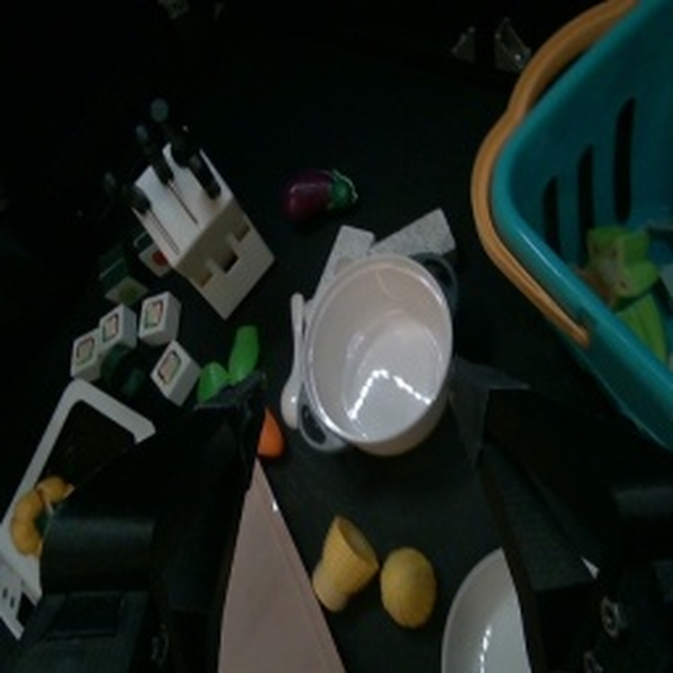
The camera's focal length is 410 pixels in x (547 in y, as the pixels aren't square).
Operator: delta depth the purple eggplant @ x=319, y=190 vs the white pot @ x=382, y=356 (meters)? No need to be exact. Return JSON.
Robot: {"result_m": 0.06}
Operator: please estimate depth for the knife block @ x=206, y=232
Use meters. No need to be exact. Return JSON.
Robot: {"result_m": 0.36}
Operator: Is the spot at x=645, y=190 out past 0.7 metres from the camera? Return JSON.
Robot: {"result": false}
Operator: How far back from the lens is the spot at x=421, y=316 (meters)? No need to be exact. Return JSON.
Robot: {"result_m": 0.34}
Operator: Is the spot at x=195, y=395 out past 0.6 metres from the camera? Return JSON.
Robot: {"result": false}
